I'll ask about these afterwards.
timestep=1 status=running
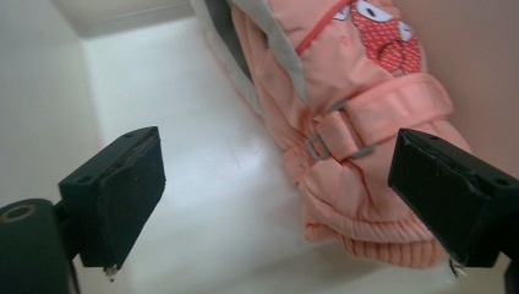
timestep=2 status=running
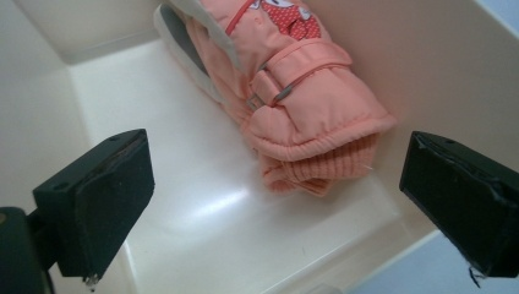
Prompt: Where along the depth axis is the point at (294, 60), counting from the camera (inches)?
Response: 6.1 inches.

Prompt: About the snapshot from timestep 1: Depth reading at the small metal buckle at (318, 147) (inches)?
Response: 5.0 inches.

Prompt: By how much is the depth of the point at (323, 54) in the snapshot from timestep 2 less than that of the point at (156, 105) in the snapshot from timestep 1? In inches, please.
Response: 1.4 inches.

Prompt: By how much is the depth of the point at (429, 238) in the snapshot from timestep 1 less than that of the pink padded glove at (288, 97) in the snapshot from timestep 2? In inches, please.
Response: 1.8 inches.

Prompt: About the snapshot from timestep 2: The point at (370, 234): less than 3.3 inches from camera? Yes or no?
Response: No.

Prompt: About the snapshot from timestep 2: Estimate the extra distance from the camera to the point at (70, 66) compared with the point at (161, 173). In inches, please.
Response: 1.3 inches.

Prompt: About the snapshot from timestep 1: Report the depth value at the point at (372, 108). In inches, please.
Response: 4.4 inches.

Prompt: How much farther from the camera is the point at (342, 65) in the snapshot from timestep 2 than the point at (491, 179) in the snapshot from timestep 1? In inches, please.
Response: 4.1 inches.

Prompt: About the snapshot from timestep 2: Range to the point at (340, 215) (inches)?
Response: 8.4 inches.

